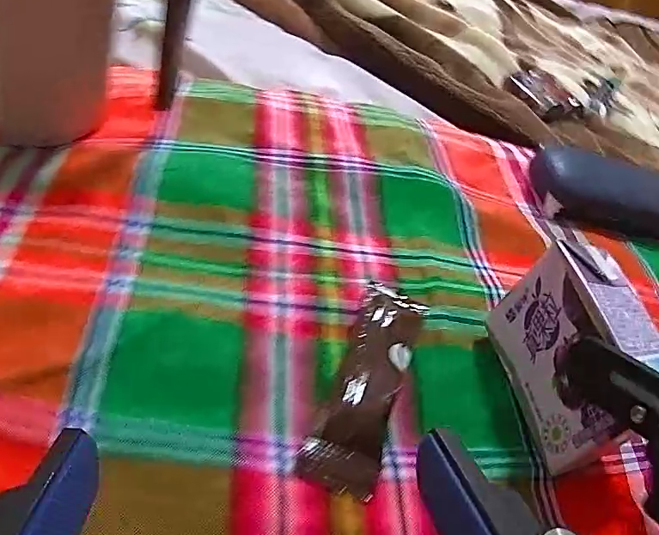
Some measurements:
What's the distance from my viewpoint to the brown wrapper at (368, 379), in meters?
0.179m from the camera.

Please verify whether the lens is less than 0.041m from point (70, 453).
nope

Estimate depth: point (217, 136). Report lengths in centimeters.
Maybe 26.6cm.

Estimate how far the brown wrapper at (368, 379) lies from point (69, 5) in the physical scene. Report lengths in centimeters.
That's roughly 19.1cm.

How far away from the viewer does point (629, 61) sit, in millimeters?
Point (629, 61) sits about 1209mm away.

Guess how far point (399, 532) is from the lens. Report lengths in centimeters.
14.2cm or so.

